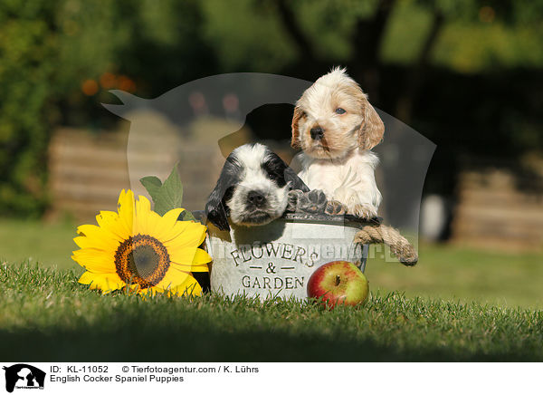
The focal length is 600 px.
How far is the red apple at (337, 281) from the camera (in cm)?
356.2
